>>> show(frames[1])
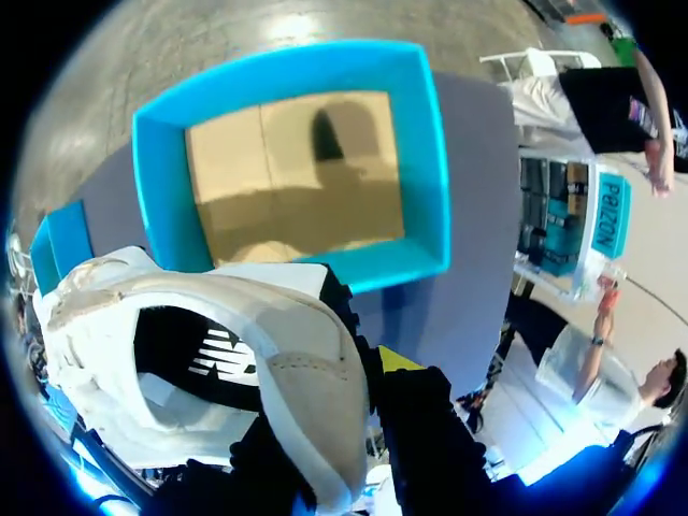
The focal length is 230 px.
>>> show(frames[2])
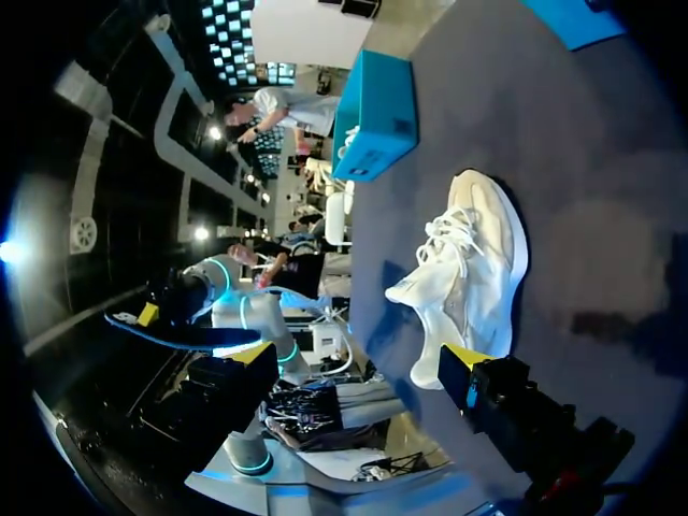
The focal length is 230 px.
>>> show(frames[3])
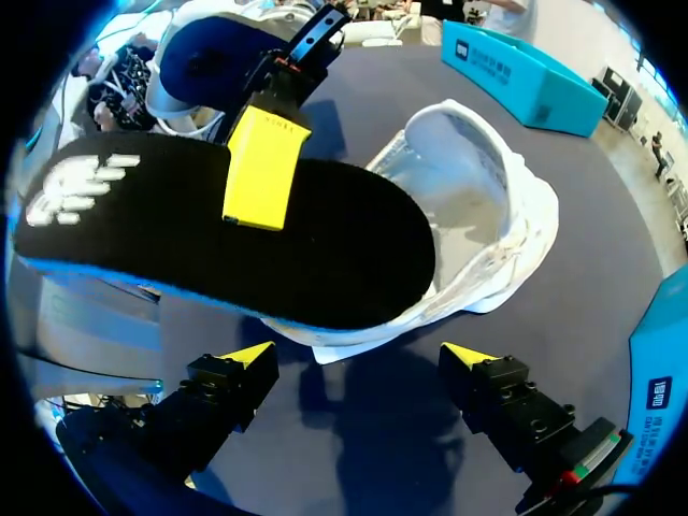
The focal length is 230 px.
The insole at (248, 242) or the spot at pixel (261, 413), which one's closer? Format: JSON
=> {"result": "insole at (248, 242)"}
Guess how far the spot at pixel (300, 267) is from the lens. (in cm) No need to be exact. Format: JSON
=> {"result_cm": 7}
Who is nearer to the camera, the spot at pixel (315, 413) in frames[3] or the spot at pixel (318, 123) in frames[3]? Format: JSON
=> {"result": "spot at pixel (315, 413) in frames[3]"}
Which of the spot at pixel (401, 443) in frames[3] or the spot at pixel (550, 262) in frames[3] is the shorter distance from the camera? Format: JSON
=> {"result": "spot at pixel (401, 443) in frames[3]"}
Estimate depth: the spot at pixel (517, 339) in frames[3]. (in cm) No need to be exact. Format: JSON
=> {"result_cm": 17}
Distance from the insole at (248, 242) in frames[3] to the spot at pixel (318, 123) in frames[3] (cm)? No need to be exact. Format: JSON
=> {"result_cm": 34}
